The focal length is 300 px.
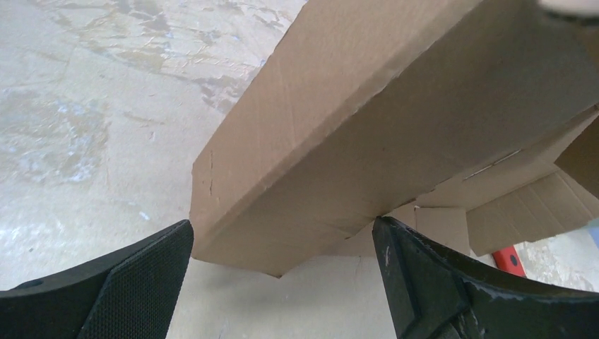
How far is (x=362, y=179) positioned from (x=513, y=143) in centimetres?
5.0

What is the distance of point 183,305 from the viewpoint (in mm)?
224

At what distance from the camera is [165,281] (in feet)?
0.37

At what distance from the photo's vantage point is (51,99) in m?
0.25

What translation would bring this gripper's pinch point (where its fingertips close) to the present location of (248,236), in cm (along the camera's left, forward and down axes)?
(2.1, 0.7, 0.8)

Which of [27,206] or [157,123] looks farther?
[157,123]

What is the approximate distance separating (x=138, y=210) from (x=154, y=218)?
1.3 centimetres

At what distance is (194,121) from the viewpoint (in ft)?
0.96

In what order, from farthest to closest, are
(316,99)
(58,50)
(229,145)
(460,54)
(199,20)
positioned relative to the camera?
1. (199,20)
2. (58,50)
3. (229,145)
4. (316,99)
5. (460,54)

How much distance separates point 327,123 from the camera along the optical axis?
0.10m

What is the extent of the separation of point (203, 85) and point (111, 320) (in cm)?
27.4

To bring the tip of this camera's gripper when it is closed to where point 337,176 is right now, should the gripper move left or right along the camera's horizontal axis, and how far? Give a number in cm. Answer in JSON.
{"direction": "right", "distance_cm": 2.0}

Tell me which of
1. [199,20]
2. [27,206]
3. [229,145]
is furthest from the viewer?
[199,20]

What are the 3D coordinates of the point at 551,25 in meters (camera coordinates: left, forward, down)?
(-0.053, 0.065, -0.031)

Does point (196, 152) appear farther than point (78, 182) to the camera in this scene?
Yes

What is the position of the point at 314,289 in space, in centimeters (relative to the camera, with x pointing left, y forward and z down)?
(-0.9, 27.3, 10.6)

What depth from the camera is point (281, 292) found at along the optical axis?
0.26m

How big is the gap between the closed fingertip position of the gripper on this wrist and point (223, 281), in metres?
0.13

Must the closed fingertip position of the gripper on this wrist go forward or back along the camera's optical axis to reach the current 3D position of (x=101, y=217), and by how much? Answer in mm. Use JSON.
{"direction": "forward", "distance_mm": 78}

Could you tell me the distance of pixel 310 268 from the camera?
28.0 centimetres

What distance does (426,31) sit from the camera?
0.231 feet

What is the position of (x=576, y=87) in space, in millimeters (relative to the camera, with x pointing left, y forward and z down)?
(-71, 78, -22)

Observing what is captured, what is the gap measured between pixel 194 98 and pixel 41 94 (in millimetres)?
121

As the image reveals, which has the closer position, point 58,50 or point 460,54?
point 460,54

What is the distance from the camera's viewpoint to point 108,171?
0.24 m

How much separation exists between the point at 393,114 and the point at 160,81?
277mm

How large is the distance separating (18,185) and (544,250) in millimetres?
616
